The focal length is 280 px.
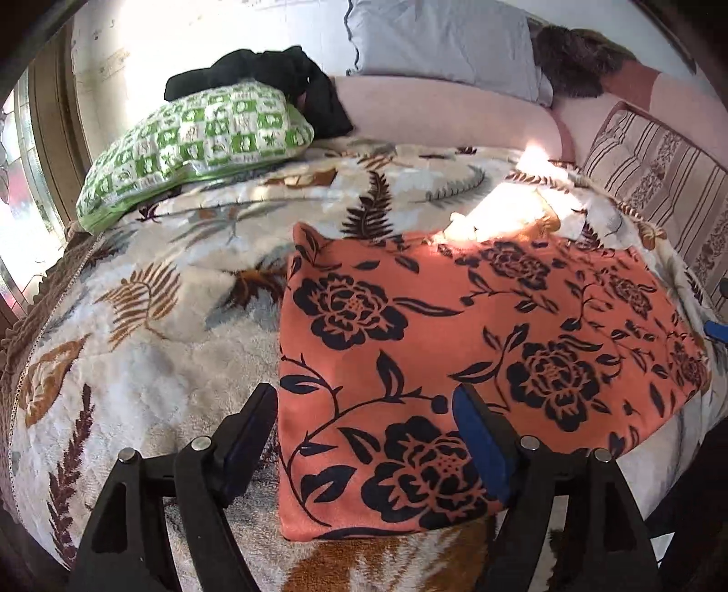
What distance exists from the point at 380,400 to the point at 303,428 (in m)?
0.045

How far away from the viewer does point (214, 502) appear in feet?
0.158

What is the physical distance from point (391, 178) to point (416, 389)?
0.380 meters

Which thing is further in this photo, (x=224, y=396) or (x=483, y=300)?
(x=483, y=300)

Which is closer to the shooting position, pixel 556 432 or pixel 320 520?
pixel 320 520

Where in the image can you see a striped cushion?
(660, 182)

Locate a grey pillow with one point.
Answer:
(446,46)

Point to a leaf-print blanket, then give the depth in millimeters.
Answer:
[150,292], 251 millimeters

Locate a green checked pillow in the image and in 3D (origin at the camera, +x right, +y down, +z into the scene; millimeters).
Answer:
(196, 146), at (-284, -284, 350)

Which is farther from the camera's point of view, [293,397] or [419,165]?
[419,165]

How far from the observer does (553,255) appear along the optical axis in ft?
0.849

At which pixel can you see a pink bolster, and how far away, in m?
(446, 114), 0.511 m

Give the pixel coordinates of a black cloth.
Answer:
(273, 78)

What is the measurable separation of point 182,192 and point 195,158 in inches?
3.53

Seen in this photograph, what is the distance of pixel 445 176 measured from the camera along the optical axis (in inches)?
17.56

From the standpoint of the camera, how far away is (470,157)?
521mm

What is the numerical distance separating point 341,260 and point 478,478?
19.5cm

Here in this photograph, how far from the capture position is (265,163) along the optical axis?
0.444 metres

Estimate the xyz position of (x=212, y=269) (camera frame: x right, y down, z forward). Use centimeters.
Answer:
(-16.1, -4.6, 26.5)

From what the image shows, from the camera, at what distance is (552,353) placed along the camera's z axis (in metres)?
0.169

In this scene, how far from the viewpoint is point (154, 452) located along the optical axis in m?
0.131

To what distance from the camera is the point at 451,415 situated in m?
0.143

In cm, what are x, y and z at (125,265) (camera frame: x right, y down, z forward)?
(-34.8, -7.1, 29.5)
